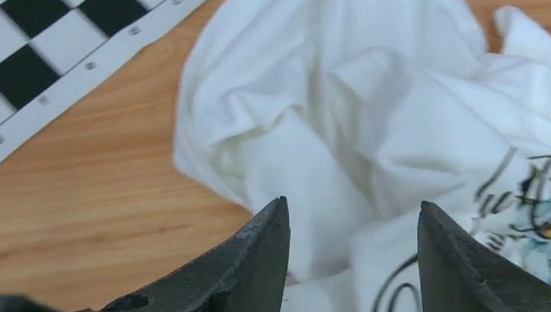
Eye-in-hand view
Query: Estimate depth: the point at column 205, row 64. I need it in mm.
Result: 326 mm.
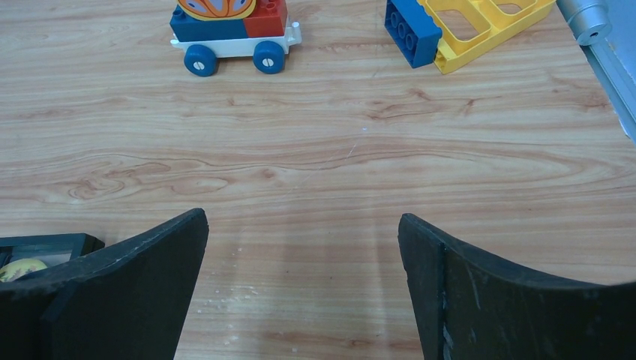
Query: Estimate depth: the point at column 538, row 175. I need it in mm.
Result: 221 mm.
